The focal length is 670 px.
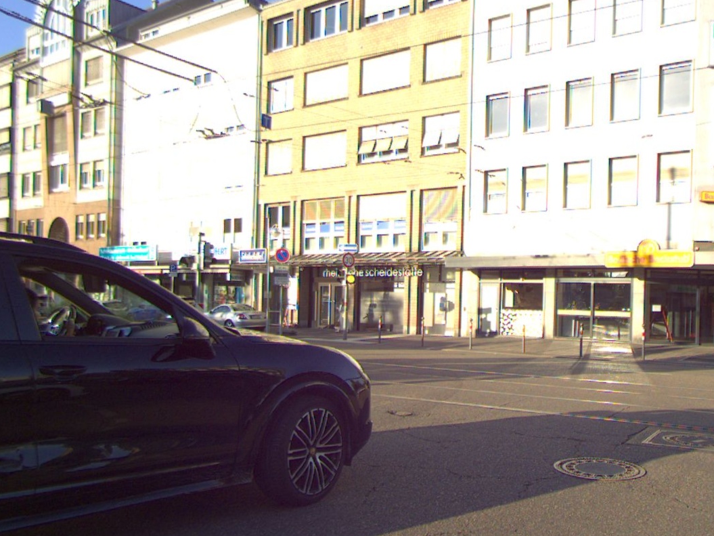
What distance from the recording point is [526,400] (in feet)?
29.6

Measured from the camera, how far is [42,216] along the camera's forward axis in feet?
167

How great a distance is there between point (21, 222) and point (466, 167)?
39.3 metres

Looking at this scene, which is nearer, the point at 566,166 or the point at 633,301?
the point at 633,301

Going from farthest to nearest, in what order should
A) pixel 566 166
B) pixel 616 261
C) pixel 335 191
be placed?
pixel 335 191
pixel 566 166
pixel 616 261

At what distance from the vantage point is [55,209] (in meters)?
49.9

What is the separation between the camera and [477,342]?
2290cm

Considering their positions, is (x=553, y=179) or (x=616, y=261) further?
(x=553, y=179)

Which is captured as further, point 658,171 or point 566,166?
point 566,166

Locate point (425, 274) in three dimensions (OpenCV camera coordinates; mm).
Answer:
(3261, 286, 31166)

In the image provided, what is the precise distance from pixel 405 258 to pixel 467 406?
2047 cm

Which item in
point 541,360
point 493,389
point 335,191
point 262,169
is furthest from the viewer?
point 262,169

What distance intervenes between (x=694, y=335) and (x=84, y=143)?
133ft

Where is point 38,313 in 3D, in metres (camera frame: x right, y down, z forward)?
(-2.16, 0.31, 4.91)

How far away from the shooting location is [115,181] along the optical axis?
150 ft

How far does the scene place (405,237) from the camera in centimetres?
3019

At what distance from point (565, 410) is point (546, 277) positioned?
58.5 ft

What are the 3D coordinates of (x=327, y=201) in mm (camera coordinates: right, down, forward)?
(-1376, -3145, 33797)

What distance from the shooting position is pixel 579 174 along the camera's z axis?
81.9ft

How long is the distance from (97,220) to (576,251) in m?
34.2

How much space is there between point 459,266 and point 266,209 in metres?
12.8

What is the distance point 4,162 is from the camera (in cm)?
5551

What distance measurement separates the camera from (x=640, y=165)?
23219 mm
